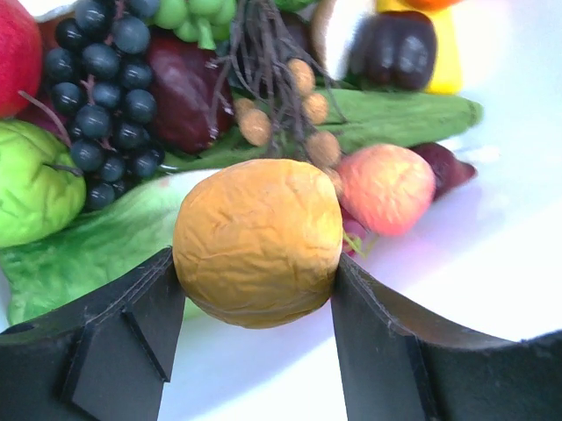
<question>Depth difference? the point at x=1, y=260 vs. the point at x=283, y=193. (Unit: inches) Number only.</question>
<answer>3.4</answer>
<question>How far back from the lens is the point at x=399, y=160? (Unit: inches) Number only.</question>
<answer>9.8</answer>
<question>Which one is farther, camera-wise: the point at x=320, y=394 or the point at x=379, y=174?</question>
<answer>point at x=379, y=174</answer>
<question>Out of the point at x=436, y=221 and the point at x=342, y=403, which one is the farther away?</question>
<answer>point at x=436, y=221</answer>
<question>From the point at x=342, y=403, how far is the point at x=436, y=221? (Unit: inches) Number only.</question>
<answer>5.9</answer>
